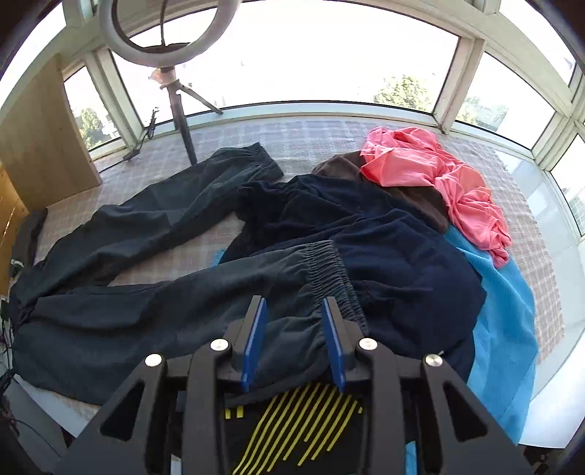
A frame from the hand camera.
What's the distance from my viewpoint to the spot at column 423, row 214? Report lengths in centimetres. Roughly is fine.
30
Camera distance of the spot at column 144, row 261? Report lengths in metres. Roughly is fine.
0.33
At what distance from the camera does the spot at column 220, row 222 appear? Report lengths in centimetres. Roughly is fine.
36
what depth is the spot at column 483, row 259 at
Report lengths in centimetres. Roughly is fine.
27
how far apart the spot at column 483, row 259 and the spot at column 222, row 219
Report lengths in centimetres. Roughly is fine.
45
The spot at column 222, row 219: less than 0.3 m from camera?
No
